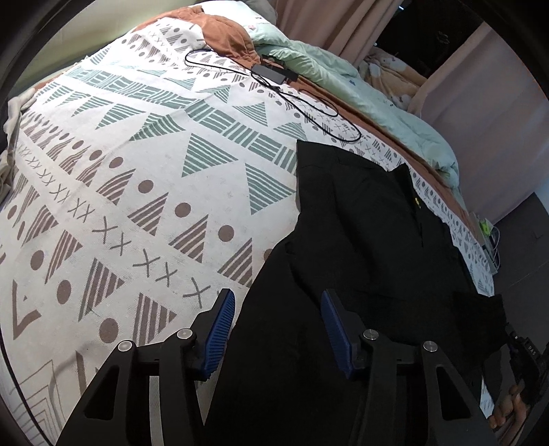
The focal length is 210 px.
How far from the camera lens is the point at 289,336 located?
13.9 centimetres

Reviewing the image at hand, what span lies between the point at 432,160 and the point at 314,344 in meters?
0.93

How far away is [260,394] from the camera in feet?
0.36

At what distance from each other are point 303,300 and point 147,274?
12.1cm

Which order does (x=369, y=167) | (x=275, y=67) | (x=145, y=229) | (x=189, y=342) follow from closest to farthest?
(x=189, y=342) < (x=145, y=229) < (x=369, y=167) < (x=275, y=67)

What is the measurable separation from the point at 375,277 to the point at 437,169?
2.825 feet

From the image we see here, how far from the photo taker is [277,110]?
1.126 feet

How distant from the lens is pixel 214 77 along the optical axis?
338 mm

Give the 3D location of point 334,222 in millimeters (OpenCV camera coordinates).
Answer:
(61, -16, 214)

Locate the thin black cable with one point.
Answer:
[308, 114]

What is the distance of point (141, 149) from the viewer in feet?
0.59

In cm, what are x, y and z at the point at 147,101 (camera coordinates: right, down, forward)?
(-19.6, -21.0, 22.8)

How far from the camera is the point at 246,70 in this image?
40.9 cm

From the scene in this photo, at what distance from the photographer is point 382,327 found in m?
0.18

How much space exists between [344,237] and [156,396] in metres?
0.21

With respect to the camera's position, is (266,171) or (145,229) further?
(266,171)

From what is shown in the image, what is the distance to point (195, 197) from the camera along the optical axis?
18.9 cm

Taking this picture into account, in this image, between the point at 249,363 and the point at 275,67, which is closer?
the point at 249,363

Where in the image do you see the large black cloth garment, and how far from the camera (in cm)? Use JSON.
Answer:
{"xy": [360, 260], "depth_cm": 20.0}
